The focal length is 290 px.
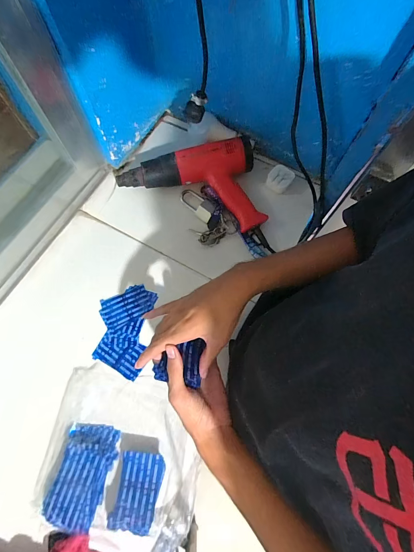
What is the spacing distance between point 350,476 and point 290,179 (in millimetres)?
509

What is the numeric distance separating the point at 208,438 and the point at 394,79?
0.52 m

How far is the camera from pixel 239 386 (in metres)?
0.37

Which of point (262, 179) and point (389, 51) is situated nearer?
point (389, 51)

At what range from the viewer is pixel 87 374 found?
489 millimetres

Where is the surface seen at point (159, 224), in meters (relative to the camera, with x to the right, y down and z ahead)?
(-0.093, -0.110, 0.566)

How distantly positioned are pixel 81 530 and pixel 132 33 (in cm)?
76.1

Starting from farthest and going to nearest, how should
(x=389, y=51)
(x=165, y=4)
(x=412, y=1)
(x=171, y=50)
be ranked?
(x=171, y=50), (x=165, y=4), (x=389, y=51), (x=412, y=1)

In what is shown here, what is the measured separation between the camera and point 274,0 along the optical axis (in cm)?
35.9

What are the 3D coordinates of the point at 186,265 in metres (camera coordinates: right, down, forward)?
(-0.039, -0.027, 0.548)

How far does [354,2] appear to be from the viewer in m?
0.33

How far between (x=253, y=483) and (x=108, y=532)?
24.4 cm

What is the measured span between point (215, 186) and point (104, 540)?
22.42 inches

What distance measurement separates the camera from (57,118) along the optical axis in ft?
1.45

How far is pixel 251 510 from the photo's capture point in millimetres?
317

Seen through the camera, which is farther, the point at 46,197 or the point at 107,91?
the point at 46,197

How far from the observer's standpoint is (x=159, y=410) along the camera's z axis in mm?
472

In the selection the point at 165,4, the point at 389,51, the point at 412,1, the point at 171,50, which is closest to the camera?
the point at 412,1

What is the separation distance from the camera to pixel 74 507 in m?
0.43

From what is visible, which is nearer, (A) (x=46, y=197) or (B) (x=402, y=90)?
(B) (x=402, y=90)

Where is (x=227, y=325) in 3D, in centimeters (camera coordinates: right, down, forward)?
(2.5, 5.5, 35.8)

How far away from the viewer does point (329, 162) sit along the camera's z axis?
55.1 cm

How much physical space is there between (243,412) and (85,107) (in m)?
0.51
